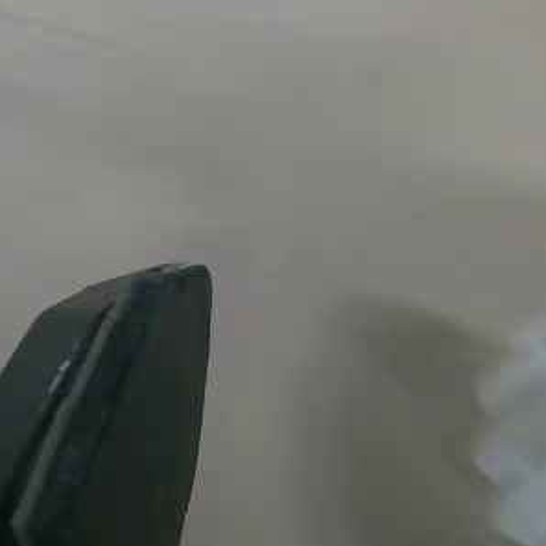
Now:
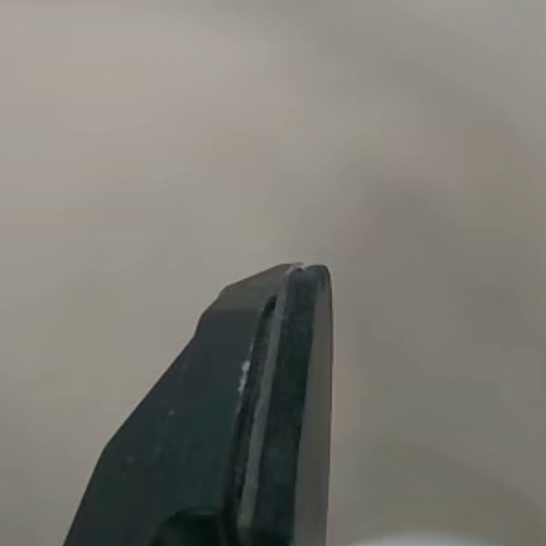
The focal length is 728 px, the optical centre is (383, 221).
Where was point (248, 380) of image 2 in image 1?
on the gripper
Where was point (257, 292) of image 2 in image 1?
on the gripper
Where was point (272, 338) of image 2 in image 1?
on the gripper
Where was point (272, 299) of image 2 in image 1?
on the gripper
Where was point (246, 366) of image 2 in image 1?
on the gripper
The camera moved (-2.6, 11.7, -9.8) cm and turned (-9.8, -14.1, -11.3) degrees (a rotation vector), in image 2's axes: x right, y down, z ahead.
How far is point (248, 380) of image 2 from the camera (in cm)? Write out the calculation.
Same point in image 1: it moves with the camera, so can't triangulate
Depth by eye ≈ 6.7 cm
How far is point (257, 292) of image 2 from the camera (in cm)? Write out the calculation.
Same point in image 1: it moves with the camera, so can't triangulate
Depth by eye ≈ 8.0 cm
